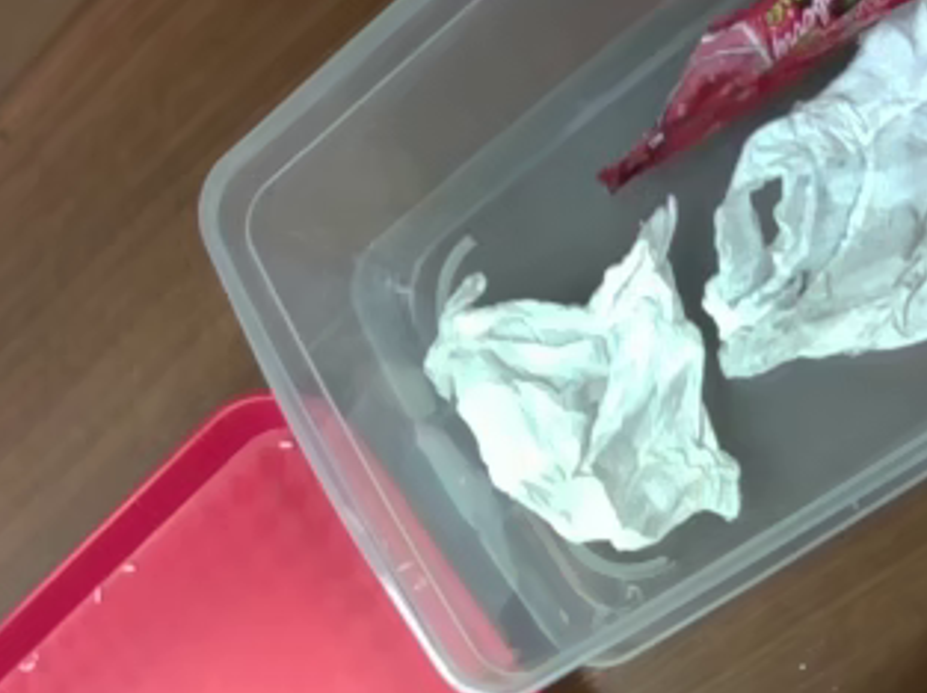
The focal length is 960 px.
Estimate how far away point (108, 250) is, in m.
0.428
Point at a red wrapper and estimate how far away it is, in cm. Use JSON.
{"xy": [756, 69], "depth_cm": 31.6}
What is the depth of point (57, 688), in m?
0.428
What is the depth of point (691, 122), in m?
0.324
